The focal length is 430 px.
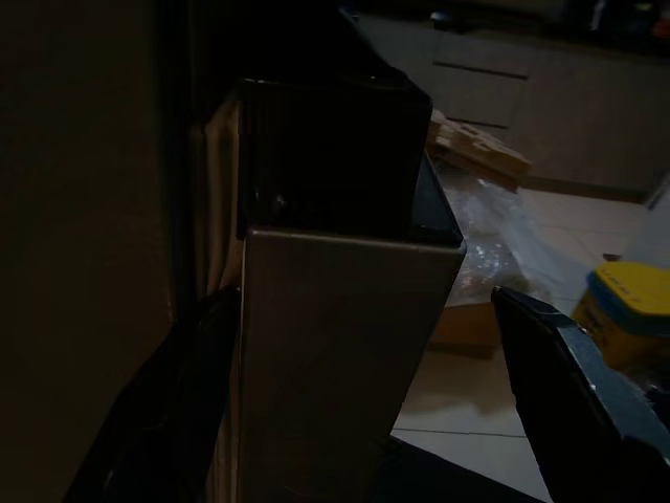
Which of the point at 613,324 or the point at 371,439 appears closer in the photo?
the point at 371,439

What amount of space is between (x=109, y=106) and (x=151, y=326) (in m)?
0.054

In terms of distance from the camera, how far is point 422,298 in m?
0.090

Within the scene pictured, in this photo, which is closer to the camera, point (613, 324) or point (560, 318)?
point (560, 318)

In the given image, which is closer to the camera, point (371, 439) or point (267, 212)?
point (267, 212)

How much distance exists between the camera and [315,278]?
0.086m

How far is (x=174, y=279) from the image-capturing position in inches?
3.85

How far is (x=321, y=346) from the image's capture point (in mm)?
98

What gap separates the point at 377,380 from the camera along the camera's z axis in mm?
107

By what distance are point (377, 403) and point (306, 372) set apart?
0.023 m

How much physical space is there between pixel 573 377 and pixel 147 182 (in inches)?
3.36

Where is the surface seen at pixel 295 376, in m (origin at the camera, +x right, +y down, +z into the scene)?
(-0.010, 0.031, 0.104)

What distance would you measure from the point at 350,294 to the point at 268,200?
0.025m

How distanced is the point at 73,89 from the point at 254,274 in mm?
43

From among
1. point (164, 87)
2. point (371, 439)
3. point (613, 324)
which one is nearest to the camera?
point (164, 87)

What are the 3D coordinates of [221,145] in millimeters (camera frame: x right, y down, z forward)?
(-21, -19, 78)

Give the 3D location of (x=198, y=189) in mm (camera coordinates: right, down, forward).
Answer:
(-29, -12, 87)

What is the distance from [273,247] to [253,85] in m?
0.029

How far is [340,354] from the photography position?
0.100 meters

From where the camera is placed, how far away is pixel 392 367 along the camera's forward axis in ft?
0.341

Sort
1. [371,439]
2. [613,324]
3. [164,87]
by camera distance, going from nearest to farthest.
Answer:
1. [164,87]
2. [371,439]
3. [613,324]

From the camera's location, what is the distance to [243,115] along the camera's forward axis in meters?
0.071

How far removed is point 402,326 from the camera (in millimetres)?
95
